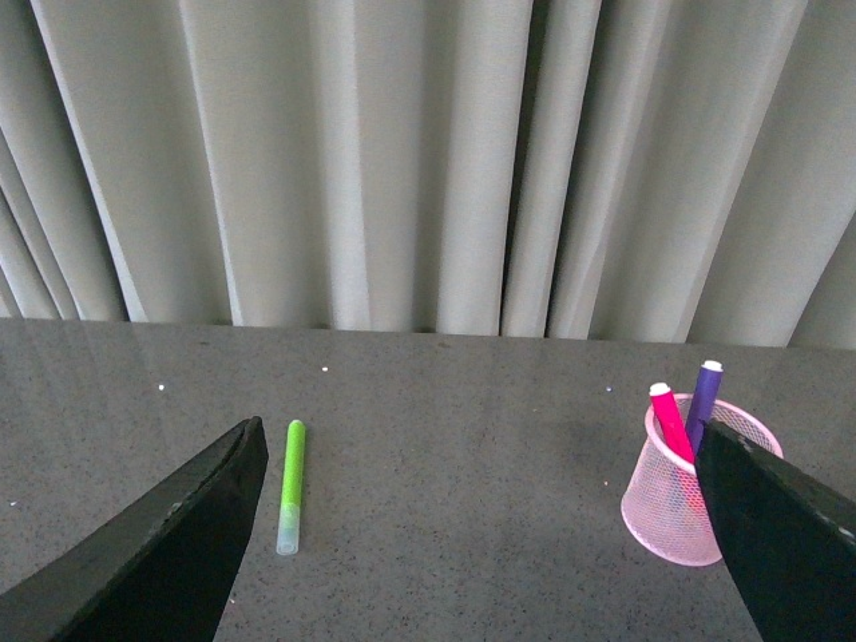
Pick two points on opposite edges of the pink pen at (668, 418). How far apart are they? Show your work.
Physical span ≈ 5.3 cm
Opposite edges: (657, 384), (682, 457)
Span in the image = √((682 − 657)² + (457 − 384)²) = 77 px
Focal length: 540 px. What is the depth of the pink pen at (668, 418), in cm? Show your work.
Depth = focal length × physical span ÷ span in the image = 540 × 5.3 ÷ 77 = 37.2 cm
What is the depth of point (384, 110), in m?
0.524
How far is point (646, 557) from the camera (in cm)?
40.2
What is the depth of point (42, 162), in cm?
53.9
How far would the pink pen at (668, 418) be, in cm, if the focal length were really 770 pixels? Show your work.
Depth = focal length × physical span ÷ span in the image = 770 × 5.3 ÷ 77 = 53.0 cm
